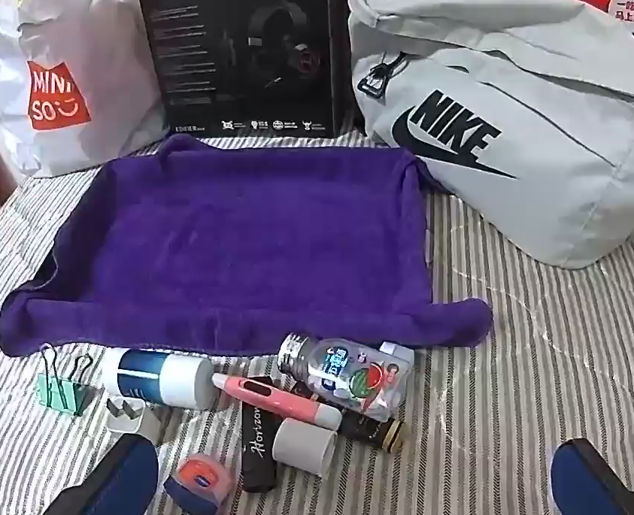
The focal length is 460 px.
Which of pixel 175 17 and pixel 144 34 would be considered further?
pixel 144 34

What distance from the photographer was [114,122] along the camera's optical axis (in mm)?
499

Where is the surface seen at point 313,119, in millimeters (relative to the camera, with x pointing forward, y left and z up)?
(516, 6, 158)

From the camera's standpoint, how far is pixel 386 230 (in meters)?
0.399

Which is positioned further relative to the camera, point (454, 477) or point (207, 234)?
point (207, 234)

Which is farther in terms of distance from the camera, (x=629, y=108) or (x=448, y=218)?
(x=448, y=218)

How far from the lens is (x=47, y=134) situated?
475 mm

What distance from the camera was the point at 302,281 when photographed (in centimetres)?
36.7

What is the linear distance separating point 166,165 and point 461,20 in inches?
12.72

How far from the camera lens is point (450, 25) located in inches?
14.53

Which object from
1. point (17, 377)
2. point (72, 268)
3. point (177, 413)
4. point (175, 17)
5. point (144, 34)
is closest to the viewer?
point (177, 413)

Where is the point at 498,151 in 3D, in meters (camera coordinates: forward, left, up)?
(0.346, -0.144, 0.088)

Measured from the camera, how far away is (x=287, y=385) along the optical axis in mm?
307

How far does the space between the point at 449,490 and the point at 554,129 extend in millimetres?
265

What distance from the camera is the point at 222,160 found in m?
0.461

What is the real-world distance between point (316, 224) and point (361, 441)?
0.675ft

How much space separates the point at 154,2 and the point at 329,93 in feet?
0.732

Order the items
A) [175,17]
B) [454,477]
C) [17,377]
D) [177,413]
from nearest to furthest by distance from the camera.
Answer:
[454,477], [177,413], [17,377], [175,17]

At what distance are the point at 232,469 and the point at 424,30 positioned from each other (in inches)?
15.36

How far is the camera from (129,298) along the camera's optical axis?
372 mm

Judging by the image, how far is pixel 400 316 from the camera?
294 millimetres

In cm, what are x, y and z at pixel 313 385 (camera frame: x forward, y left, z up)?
(27.8, 0.2, -7.9)

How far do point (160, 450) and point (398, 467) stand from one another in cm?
15.8
